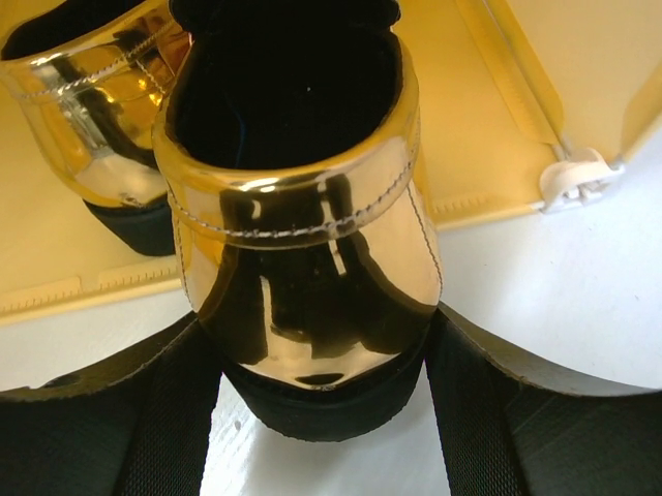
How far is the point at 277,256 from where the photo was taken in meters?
0.07

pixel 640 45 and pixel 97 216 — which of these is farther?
pixel 97 216

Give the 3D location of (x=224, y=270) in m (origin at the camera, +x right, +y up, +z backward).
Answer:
(-0.020, -0.004, -0.077)

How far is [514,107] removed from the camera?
22.5 centimetres

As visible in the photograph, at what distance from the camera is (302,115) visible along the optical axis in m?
0.11

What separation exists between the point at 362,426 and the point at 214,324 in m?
0.05

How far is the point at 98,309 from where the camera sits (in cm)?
20.5

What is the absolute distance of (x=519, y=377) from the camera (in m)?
0.07

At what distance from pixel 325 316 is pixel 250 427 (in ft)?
0.38

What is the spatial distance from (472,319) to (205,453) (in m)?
0.12

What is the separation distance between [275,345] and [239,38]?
75mm

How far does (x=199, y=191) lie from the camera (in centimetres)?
6.6

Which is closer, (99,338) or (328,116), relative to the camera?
(328,116)

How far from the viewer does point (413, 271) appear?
0.294ft

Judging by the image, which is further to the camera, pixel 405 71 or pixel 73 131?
pixel 73 131

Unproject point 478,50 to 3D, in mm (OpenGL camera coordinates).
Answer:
(92, 123, -248)

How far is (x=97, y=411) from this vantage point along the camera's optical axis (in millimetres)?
64

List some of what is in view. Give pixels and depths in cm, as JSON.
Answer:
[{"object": "gold slip-on", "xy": [301, 239], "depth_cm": 6.9}]
